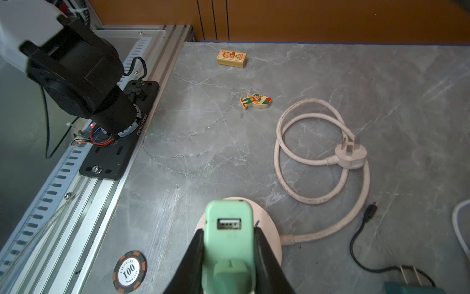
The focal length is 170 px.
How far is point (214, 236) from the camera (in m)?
0.082
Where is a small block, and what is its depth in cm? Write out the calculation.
Location: (231, 58)
Opposite edges: (217, 56), (245, 60)
Apparent size = sqrt((245 - 217)**2 + (60 - 56)**2) = 28 px
True size ~ 6.2 cm
Depth = focal length * true size / apparent size = 170 * 6.2 / 28 = 37.6 cm
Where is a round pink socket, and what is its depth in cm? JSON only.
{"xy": [270, 229], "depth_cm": 18.9}
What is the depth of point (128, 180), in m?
0.260
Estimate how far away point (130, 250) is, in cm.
21.5
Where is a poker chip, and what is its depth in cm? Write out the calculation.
Location: (130, 269)
Opposite edges: (115, 265), (144, 279)
Apparent size = sqrt((144 - 115)**2 + (279 - 265)**2) = 32 px
True size ~ 4.1 cm
Depth = focal length * true size / apparent size = 170 * 4.1 / 32 = 21.8 cm
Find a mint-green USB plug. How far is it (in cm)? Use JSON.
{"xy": [229, 244], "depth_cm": 8.1}
